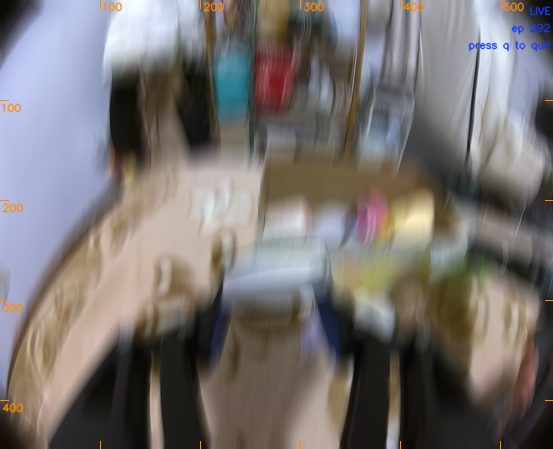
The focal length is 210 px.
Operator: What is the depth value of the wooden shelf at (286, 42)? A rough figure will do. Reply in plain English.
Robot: The range from the camera to the wooden shelf at (286, 42) is 671 mm.
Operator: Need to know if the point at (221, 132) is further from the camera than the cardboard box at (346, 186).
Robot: Yes
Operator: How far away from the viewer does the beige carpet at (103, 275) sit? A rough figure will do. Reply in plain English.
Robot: The beige carpet at (103, 275) lies at roughly 234 mm from the camera.
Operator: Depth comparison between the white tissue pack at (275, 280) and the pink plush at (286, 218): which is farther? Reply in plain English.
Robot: Comparing the pink plush at (286, 218) and the white tissue pack at (275, 280), the more distant object is the pink plush.
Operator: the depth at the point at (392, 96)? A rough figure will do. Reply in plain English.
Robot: Seen from the camera, the point at (392, 96) lies at a depth of 631 mm.
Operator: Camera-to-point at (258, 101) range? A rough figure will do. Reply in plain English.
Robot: Looking through the camera, the point at (258, 101) is about 874 mm away.
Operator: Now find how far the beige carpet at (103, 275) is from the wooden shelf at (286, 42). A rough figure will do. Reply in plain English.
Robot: The 3D distance between the wooden shelf at (286, 42) and the beige carpet at (103, 275) comes to 1010 mm.
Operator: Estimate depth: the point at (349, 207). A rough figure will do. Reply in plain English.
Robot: In this image, the depth of the point at (349, 207) is roughly 329 mm.
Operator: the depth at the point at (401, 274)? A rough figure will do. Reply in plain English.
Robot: The camera is separated from the point at (401, 274) by 218 mm.
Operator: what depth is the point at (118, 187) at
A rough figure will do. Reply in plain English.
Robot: The photo places the point at (118, 187) at a depth of 998 mm.
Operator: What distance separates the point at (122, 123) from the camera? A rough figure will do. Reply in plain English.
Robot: The point at (122, 123) sits 705 mm from the camera.
